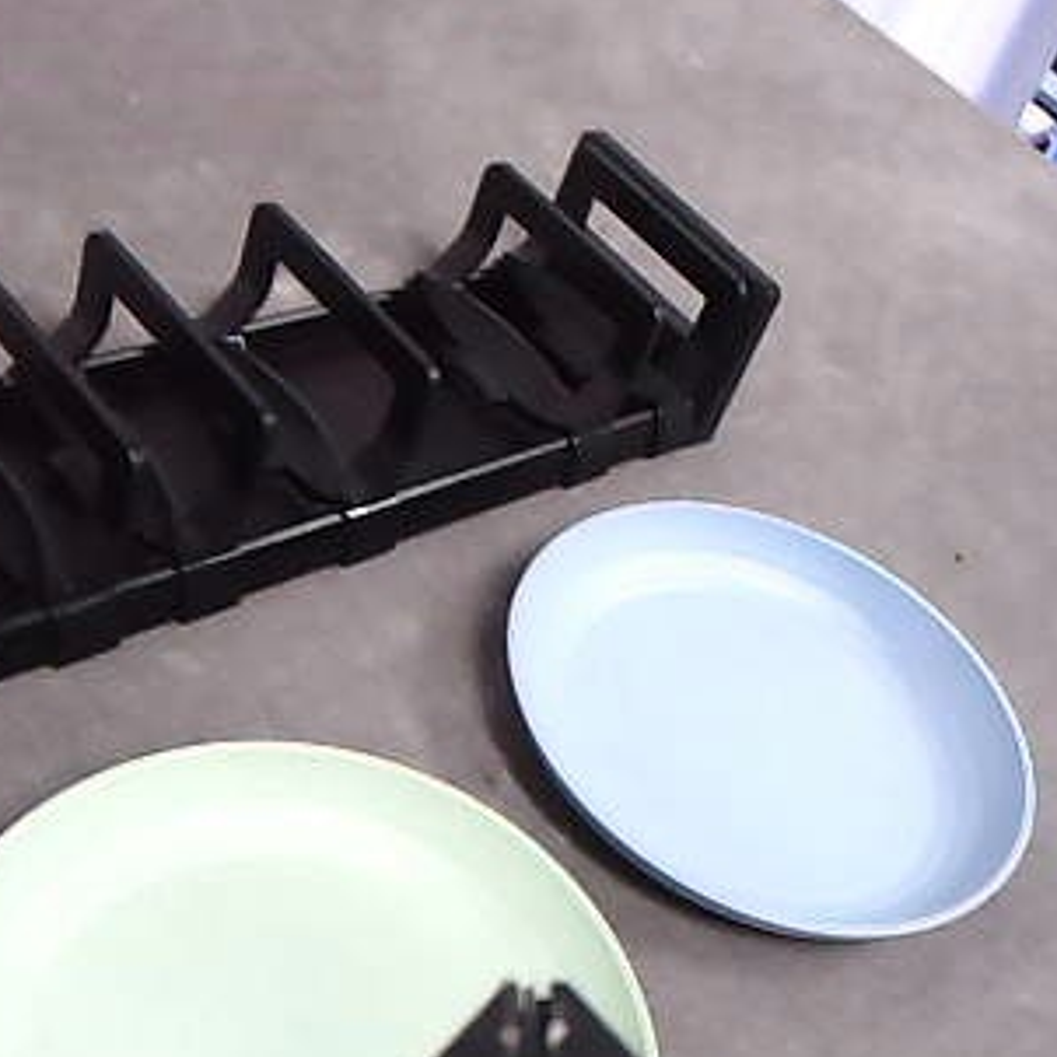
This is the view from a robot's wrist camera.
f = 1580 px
<question>What's the blue plate at pixel (754,705)'s width (inches)? A rough figure will do. Format: JSON</question>
<answer>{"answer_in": 8}</answer>
<question>The blue plate at pixel (754,705) and the pale green plate at pixel (194,974): which of them is farther from the lens? Format: JSON</question>
<answer>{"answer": "blue plate"}</answer>
<question>How far apart, point to point, are the pale green plate at pixel (194,974) and the blue plate at pixel (754,705) (inches)? A rough figure will do. Format: JSON</question>
<answer>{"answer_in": 9}</answer>
